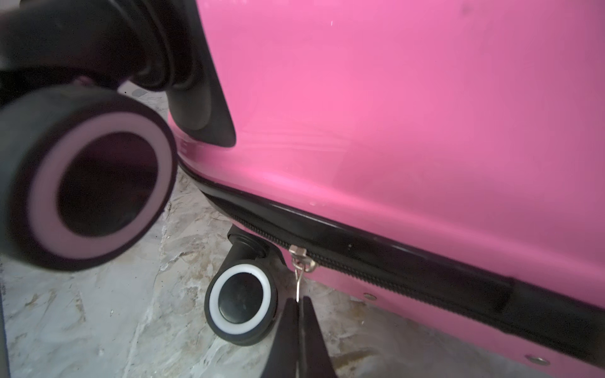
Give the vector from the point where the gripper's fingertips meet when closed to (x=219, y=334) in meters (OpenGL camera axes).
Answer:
(-0.057, -0.046, -0.055)

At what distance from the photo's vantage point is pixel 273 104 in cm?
6.4

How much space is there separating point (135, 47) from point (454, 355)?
25.7 cm

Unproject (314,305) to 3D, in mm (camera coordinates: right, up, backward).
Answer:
(15, -102, -197)

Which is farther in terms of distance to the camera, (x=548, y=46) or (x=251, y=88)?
(x=251, y=88)

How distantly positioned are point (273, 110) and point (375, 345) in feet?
0.637

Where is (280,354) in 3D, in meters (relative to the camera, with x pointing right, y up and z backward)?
(-0.005, -0.047, -0.064)

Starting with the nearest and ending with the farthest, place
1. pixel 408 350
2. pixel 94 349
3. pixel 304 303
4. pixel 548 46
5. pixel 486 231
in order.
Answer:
pixel 548 46, pixel 486 231, pixel 304 303, pixel 408 350, pixel 94 349

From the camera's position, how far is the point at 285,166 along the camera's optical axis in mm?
77

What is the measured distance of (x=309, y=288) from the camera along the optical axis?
0.207 metres

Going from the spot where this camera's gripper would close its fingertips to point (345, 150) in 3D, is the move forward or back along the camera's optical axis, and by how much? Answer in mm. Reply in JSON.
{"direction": "back", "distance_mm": 32}

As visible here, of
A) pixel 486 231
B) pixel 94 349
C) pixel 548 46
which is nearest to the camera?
pixel 548 46

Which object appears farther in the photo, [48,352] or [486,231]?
[48,352]

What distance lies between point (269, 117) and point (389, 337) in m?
0.196

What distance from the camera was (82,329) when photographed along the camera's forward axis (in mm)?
204

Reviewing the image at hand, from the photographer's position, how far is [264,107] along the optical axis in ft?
0.214

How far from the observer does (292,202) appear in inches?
3.39

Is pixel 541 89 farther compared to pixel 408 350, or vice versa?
pixel 408 350

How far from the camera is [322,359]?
0.062m

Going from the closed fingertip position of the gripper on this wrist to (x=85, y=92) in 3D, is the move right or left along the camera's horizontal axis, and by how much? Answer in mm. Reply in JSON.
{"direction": "left", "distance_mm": 54}

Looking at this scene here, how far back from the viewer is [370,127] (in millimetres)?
56

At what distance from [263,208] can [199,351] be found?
17.0 centimetres

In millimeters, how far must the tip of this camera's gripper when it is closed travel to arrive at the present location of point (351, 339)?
117

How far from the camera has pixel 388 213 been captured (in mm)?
71

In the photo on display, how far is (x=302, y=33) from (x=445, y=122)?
3.8cm

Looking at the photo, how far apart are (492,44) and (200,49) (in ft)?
0.229

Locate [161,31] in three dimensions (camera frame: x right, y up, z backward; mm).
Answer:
(-40, 42, -61)
